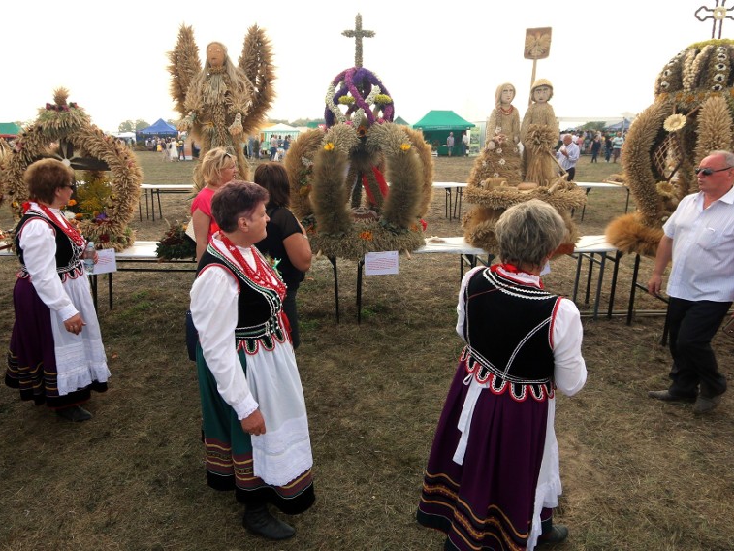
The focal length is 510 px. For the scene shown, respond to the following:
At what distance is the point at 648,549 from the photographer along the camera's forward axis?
97.3 inches

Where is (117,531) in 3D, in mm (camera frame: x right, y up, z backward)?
(-1275, -1307, -2589)

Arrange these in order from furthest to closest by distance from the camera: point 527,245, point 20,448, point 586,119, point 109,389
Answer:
point 586,119
point 109,389
point 20,448
point 527,245

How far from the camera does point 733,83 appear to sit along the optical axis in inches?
172

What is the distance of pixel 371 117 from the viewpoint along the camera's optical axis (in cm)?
470

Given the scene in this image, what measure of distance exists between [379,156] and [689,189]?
2.76 metres

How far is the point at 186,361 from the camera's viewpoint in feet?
14.8

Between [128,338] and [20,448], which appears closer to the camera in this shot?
[20,448]

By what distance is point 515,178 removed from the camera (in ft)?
18.6

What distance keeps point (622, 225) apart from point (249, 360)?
4020mm

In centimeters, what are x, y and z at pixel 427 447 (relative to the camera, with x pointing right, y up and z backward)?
(39, -111, -326)

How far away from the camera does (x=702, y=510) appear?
8.95 ft

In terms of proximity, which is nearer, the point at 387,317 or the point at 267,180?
the point at 267,180

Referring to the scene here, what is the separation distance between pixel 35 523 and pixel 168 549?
2.53 feet

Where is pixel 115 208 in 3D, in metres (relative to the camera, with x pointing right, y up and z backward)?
(-2.52, 0.68, -5.08)

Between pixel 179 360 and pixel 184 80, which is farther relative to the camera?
pixel 184 80

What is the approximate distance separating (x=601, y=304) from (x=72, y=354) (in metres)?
5.32

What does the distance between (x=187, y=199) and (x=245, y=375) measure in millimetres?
12347

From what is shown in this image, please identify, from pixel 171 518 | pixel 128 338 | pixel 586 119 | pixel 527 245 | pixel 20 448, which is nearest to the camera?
pixel 527 245

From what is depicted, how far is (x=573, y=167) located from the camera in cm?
1309

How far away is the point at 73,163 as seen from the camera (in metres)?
4.98

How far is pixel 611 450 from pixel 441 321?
235cm

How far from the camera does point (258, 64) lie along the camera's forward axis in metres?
5.74
